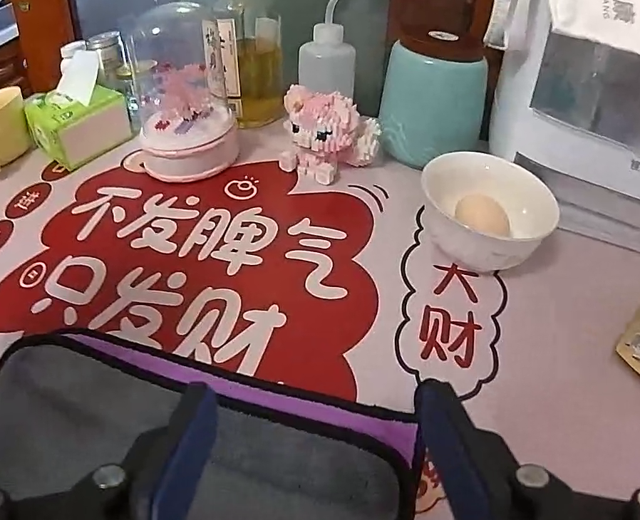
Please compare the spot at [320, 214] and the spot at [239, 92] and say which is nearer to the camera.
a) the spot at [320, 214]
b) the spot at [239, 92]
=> a
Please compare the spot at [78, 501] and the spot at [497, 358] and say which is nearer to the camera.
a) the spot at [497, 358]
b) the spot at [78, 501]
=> b
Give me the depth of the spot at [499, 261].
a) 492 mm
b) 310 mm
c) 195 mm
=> b
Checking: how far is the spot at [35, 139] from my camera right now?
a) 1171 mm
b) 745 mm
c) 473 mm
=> c
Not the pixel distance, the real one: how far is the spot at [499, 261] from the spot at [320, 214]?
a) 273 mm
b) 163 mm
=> b
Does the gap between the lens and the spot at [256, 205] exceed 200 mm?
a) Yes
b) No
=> a
